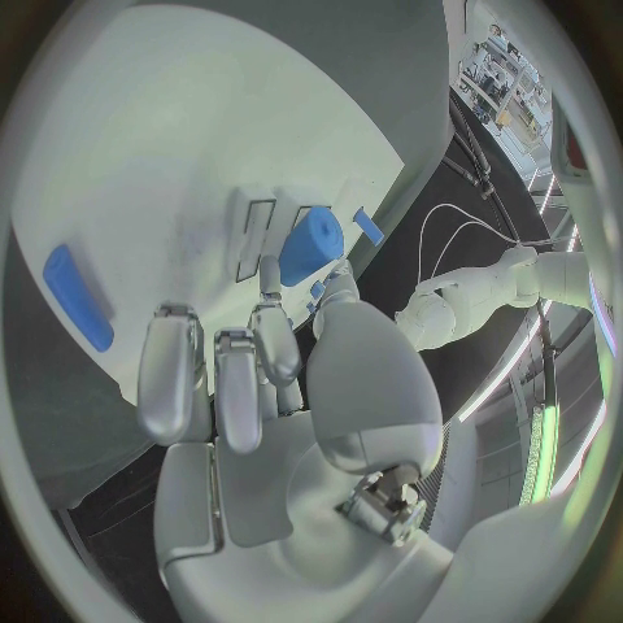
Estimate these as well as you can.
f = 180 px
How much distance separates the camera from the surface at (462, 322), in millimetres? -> About 245 millimetres.
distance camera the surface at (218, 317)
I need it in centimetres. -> About 15.5 centimetres.
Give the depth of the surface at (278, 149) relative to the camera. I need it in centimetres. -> About 8.4 centimetres.
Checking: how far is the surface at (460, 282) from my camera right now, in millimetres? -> About 247 millimetres.
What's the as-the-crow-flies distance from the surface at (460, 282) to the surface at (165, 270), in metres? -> About 0.403 metres.
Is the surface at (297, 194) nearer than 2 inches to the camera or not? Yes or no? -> No.
